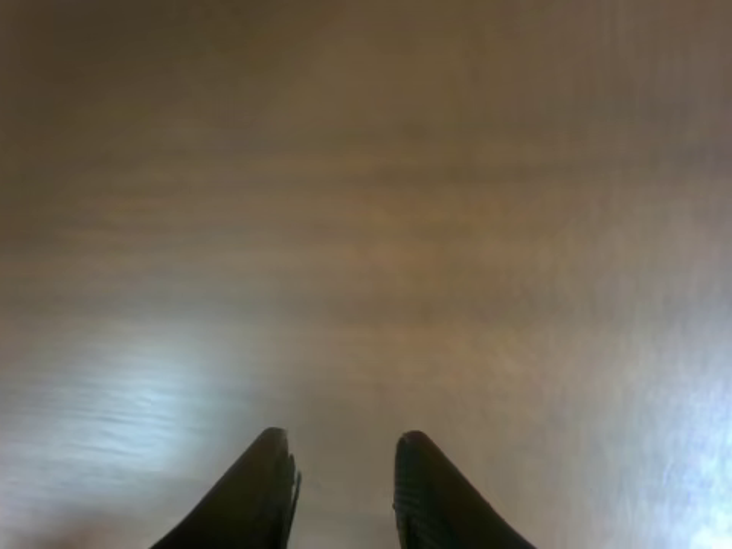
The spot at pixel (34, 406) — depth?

Close to 37.5 centimetres.

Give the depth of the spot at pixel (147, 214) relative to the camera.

Approximately 30.4 centimetres.

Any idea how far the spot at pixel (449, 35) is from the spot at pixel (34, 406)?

My estimate is 39.6 centimetres.

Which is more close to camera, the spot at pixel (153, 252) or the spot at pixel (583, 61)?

Looks like the spot at pixel (583, 61).

